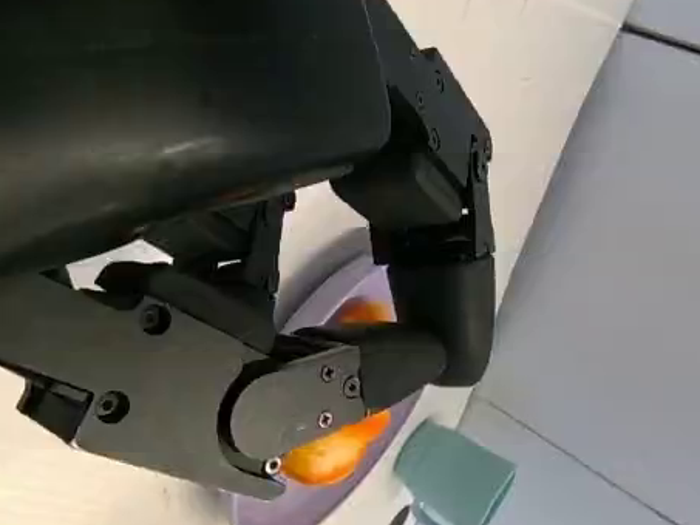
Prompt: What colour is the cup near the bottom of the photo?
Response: Teal green

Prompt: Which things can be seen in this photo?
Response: A black robotic gripper, a purple dish holding orange items, a teal cup and a pale surface are in view.

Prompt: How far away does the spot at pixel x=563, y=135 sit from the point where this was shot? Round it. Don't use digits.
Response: Fifty centimetres

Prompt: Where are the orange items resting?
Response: The orange items are in a round dish beneath the gripper.

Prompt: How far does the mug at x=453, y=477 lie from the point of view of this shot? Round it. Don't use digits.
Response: Fifty centimetres

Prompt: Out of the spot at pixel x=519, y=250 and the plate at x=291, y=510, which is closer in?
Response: The plate at x=291, y=510

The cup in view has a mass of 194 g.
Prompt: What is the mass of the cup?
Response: 194 g

